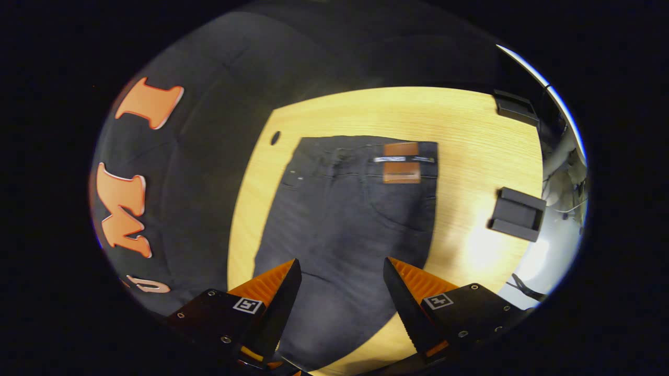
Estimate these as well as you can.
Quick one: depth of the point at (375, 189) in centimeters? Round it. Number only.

21

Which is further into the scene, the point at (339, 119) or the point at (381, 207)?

point at (339, 119)

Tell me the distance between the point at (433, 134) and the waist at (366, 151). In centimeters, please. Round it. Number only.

11

